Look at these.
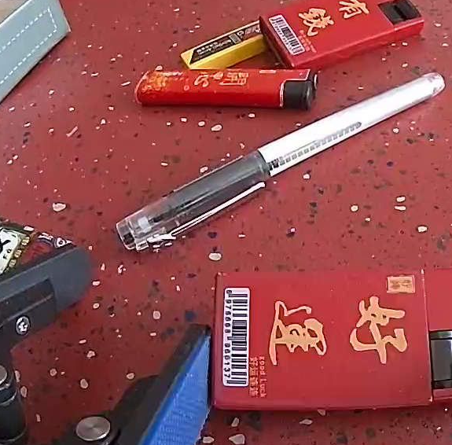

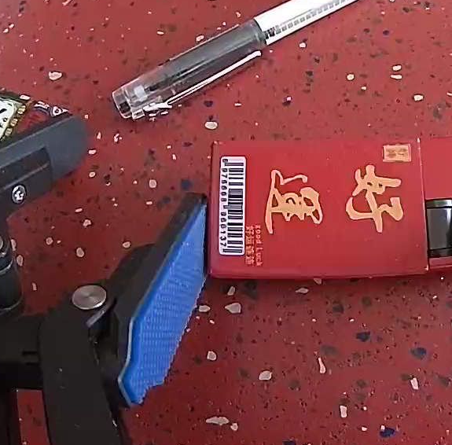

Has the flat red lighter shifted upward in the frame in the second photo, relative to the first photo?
yes
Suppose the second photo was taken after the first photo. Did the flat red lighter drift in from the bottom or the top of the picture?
the bottom
